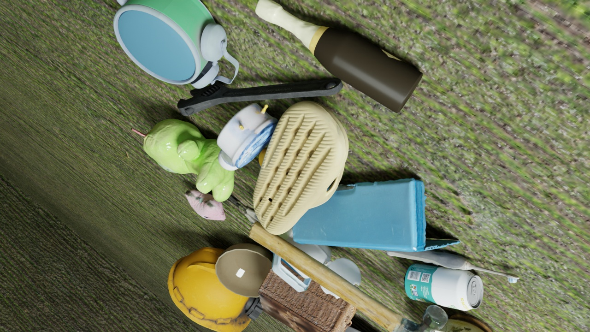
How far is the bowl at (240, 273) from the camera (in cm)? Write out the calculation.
Edges: (215, 267), (271, 267)
Physical span across the view: about 13.4 cm
Span in pixels = 271 - 215 = 56 px
Focal length: about 420 px
Distance = focal length * physical span / span in pixels = 420 * 13.4 / 56 = 100.5 cm
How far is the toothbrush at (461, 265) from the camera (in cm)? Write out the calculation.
Edges: (388, 251), (517, 279)
Physical span across the view: about 18.5 cm
Span in pixels = sqrt((517 - 388)^2 + (279 - 251)^2) = 132 px
Distance = focal length * physical span / span in pixels = 420 * 18.5 / 132 = 58.9 cm
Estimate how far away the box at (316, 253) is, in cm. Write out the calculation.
Edges: (279, 235), (361, 275)
Physical span across the view: about 16.1 cm
Span in pixels = sqrt((361 - 279)^2 + (275 - 235)^2) = 91 px
Distance = focal length * physical span / span in pixels = 420 * 16.1 / 91 = 74.3 cm
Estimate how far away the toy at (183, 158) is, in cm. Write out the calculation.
Edges: (145, 134), (233, 189)
Physical span across the view: about 18.4 cm
Span in pixels = sqrt((233 - 145)^2 + (189 - 134)^2) = 104 px
Distance = focal length * physical span / span in pixels = 420 * 18.4 / 104 = 74.3 cm
